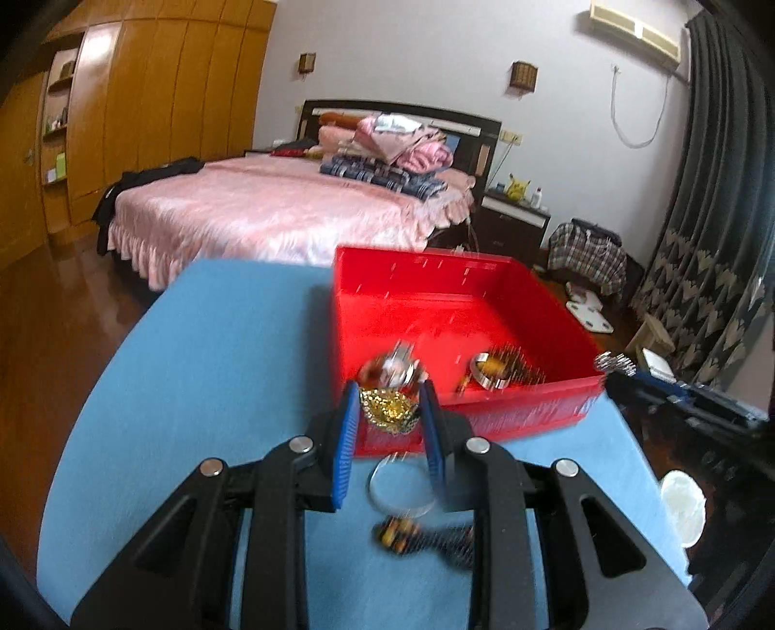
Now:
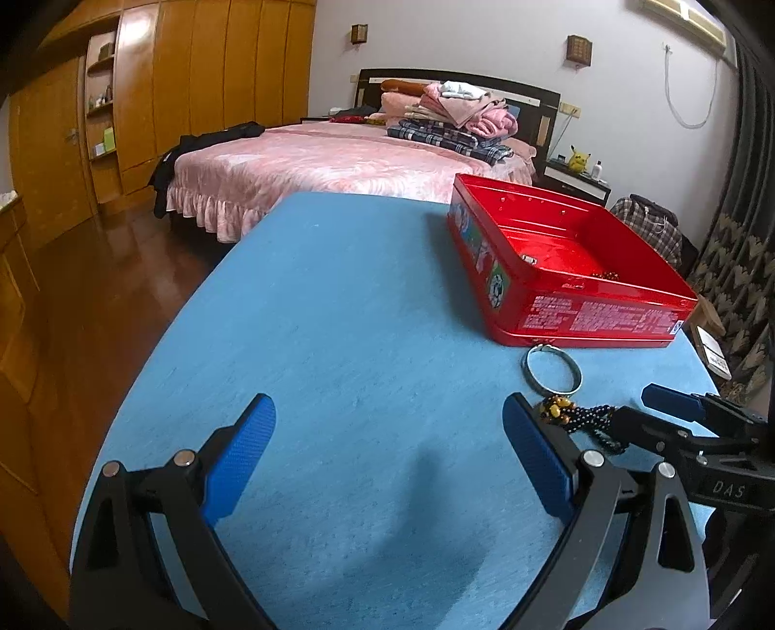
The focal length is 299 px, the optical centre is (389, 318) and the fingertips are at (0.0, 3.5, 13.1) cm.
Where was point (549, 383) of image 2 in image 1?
[397, 500]
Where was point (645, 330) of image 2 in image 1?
[539, 421]
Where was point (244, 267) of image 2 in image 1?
[140, 348]
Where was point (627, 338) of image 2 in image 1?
[514, 433]
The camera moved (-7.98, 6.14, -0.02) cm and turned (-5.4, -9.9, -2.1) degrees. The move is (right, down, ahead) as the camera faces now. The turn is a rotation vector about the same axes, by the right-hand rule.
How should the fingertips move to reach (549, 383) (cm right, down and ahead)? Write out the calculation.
In image 1: (397, 500)
Lens distortion: too large to triangulate
Depth by eye ≈ 18.5 cm
Right of the camera ≈ 11.3 cm
Down from the camera ≈ 4.6 cm
Offset = (right, down, depth) - fingertips = (11.3, 4.6, 18.5) - (0.0, 3.5, 13.1) = (11.3, 1.1, 5.4) cm
Is that point where the fingertips would close? no
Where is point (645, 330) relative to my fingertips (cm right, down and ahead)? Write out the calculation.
In image 1: (539, 421)
Lens distortion: too large to triangulate
Depth by eye ≈ 20.0 cm
Right of the camera ≈ 23.7 cm
Down from the camera ≈ 1.2 cm
Offset = (right, down, depth) - fingertips = (23.7, 1.2, 20.0) - (0.0, 3.5, 13.1) = (23.7, -2.3, 6.9) cm
Is that point where the fingertips would close? no
